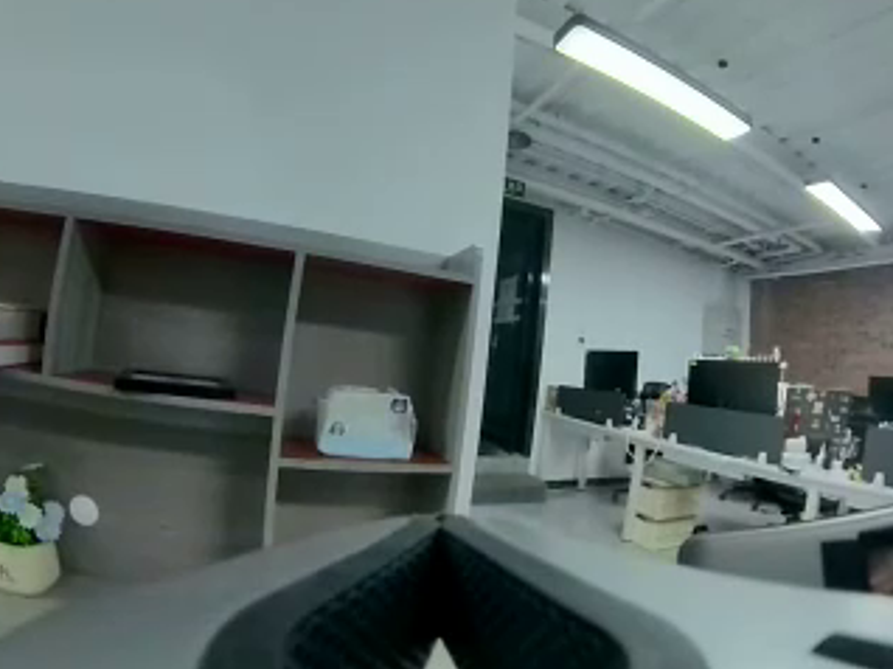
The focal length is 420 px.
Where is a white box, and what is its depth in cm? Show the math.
Pixel: (372, 423)
Endpoints: (319, 418), (417, 428)
Size in pixels = sqrt((417 - 319)^2 + (428 - 418)^2) = 99 px
Real size ≈ 13.7 cm
Distance from the camera = focal length * real size / size in pixels = 420 * 13.7 / 99 = 58.1 cm
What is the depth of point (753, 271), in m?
4.600
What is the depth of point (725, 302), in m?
4.551
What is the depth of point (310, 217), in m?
0.637
